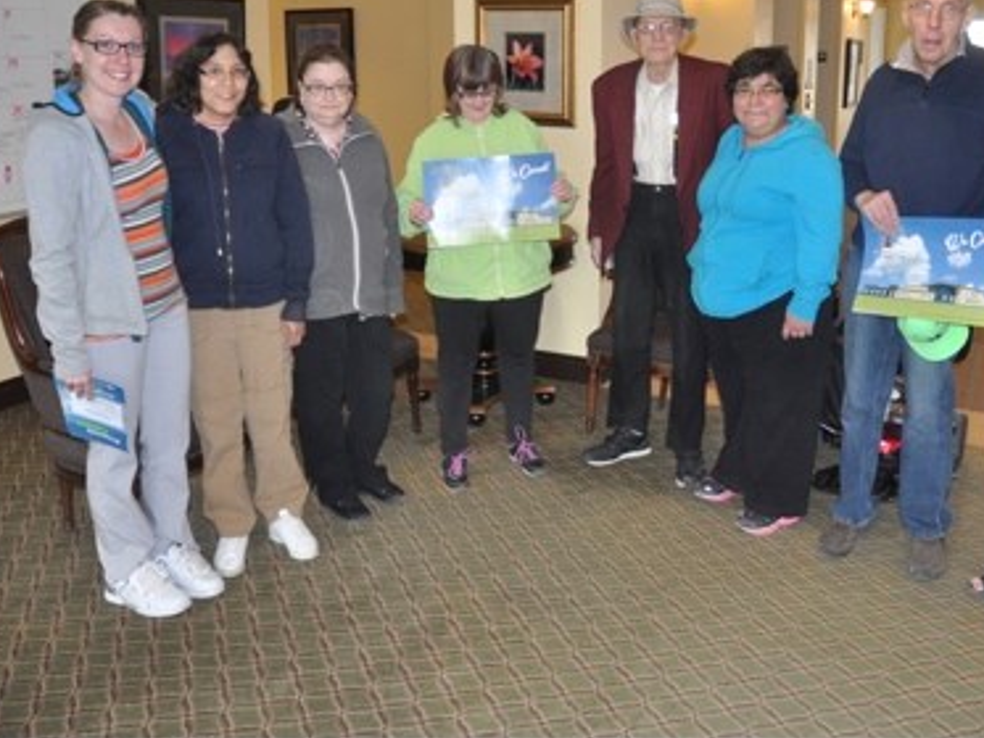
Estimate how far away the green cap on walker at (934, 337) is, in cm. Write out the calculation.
Edges: (897, 327), (971, 337)
True size ~ 20.0 cm
Apparent size = sqrt((971 - 897)**2 + (337 - 327)**2) = 75 px
Focal length ~ 1020 px
Distance = focal length * true size / apparent size = 1020 * 20.0 / 75 = 272.0 cm
